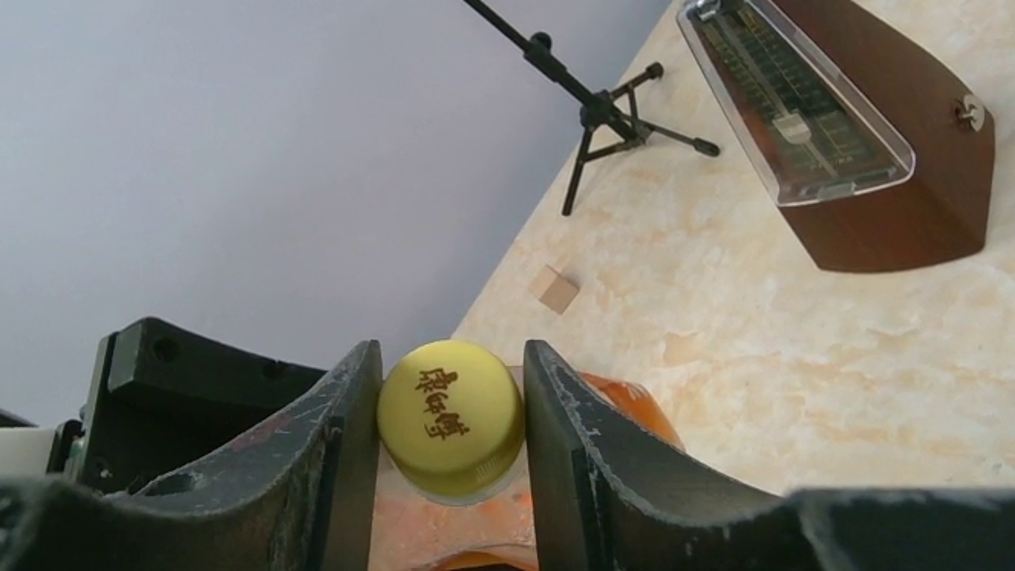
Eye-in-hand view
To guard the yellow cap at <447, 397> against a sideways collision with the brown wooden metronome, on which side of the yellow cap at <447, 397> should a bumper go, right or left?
right

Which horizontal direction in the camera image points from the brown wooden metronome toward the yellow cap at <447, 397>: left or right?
left

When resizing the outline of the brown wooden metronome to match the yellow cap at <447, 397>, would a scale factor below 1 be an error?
no

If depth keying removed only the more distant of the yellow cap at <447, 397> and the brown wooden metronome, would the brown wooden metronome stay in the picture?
no

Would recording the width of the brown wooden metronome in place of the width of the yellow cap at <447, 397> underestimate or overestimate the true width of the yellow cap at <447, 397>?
overestimate

